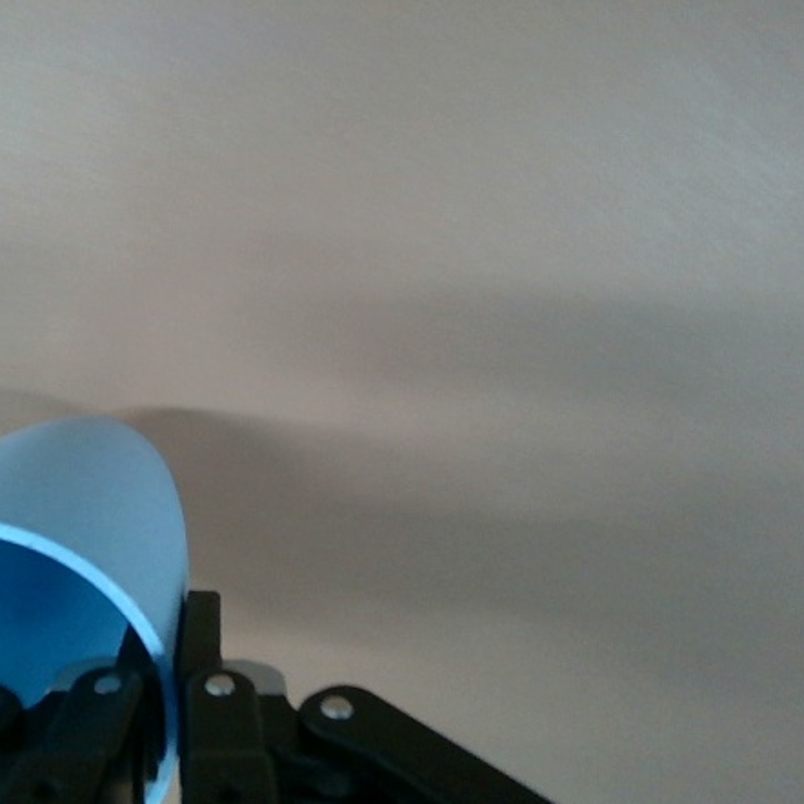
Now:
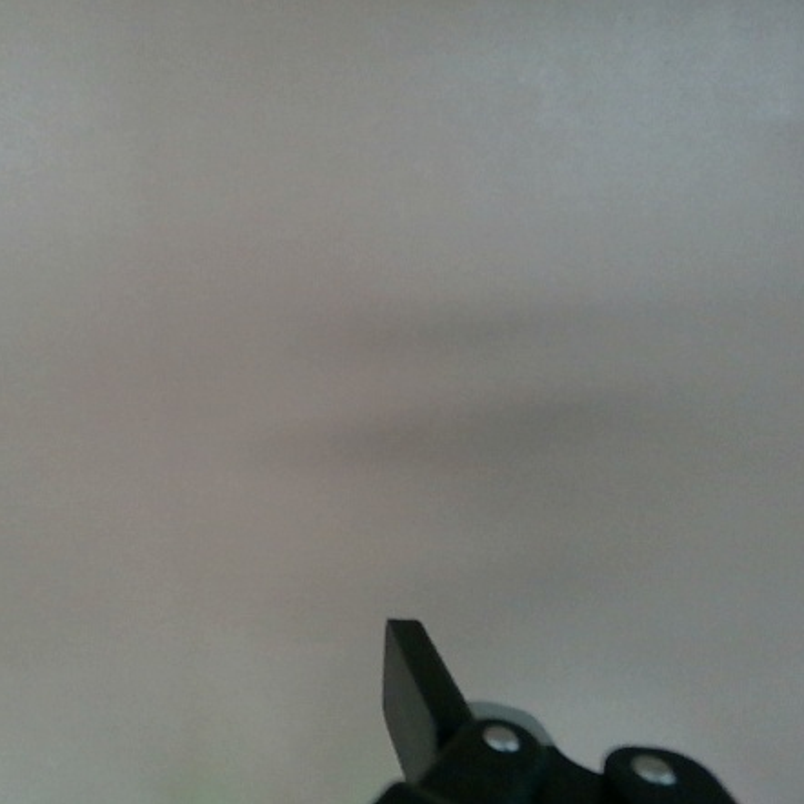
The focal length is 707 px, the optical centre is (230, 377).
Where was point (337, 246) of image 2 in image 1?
[503, 518]
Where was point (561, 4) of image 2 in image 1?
out of view
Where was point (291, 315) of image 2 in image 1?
[379, 627]
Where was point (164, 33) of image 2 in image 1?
[223, 18]
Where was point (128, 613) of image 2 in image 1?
out of view
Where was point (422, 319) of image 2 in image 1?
[645, 684]
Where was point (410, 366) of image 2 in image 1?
[595, 762]
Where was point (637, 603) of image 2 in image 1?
out of view
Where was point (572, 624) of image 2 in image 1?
out of view
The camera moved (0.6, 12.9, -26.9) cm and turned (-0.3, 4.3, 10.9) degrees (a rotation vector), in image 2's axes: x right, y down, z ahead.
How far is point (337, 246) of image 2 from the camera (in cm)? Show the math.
Match in image 1: (503, 518)
Lens distortion: small
With the camera's turn undone = (503, 518) rotated by (0.3, -4.3, -10.9) degrees = (464, 463)
Parallax in y = 463 - 246 = 217 px
Pixels from centre = 463 - 377 = 86 px
Depth = (focal length * move down - pixels from centre * move ahead) / parallax = (707 * 12.9 - 86 * (-26.9)) / 217 = (9120.3 - (-2313.4)) / 217 = 11433.7 / 217 = 52.7 cm
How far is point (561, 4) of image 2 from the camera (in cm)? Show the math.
Match in image 1: out of view, so can't triangulate
Depth ≈ 49.1 cm
